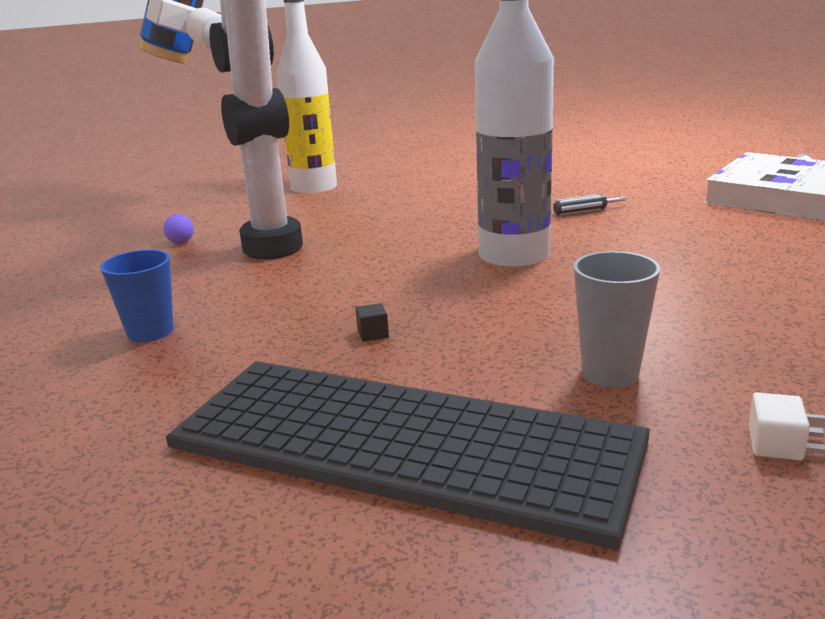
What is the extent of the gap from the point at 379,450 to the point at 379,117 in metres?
1.311

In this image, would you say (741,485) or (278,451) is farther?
(278,451)

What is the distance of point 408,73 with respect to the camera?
2.339m

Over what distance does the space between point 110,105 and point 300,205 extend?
114.9 cm

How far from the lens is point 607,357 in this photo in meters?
0.682

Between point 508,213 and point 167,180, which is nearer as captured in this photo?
point 508,213

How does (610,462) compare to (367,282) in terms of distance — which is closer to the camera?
(610,462)

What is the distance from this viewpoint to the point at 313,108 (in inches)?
48.50

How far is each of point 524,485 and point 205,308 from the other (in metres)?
0.477

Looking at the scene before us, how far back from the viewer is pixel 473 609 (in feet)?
1.564

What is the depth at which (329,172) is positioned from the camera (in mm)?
1285

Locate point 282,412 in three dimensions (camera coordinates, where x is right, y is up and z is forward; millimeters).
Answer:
(-107, -84, 657)

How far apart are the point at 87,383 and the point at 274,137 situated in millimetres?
390

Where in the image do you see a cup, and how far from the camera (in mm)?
[141,292], 798 mm

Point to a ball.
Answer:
(178, 228)

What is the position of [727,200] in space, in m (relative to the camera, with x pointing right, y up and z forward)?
(0.437, 0.152, 1.114)

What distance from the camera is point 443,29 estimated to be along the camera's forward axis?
336.7 cm

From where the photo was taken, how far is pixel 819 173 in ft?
3.661

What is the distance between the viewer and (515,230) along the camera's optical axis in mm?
940
